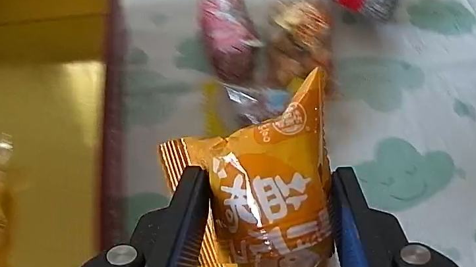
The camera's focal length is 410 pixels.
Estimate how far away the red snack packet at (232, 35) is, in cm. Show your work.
Physical size: about 3.2 cm
Opposite edges: (204, 47), (253, 27)
Size in the image = sqrt((253 - 204)^2 + (47 - 27)^2) = 53 px
Distance = focal length * physical size / size in the image = 410 * 3.2 / 53 = 24.8 cm
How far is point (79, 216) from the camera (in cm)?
18.6
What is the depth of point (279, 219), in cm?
9.5
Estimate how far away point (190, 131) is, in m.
0.22
